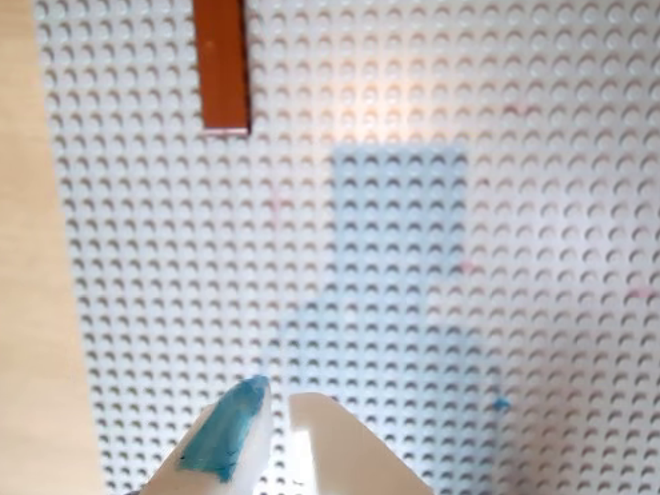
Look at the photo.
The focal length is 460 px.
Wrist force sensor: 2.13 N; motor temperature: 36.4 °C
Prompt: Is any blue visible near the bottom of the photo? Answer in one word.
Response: Yes

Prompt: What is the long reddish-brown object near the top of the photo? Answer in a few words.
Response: A lego piece

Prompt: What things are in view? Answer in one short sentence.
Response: There is a grey studded baseplate, a reddish-brown lego piece, a light wooden surface and the gripper's fingers.

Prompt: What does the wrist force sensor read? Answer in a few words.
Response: 2.13 N

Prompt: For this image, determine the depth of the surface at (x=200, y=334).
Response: 6.8 in

